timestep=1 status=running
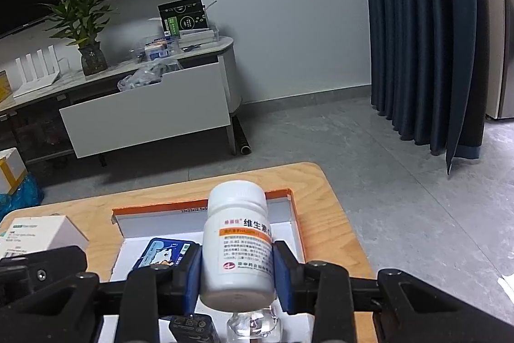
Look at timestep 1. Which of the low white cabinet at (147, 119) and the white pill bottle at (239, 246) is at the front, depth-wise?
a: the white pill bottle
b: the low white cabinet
a
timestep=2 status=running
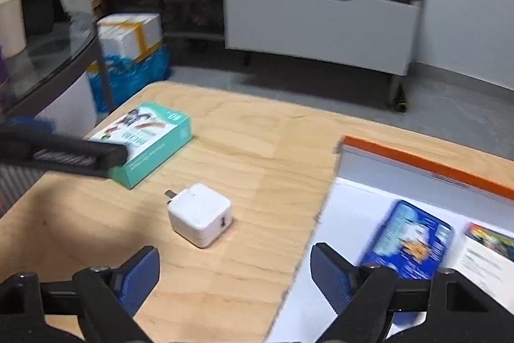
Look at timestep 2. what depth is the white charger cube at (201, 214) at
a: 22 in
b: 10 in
b
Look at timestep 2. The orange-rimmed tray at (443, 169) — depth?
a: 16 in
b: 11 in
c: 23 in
b
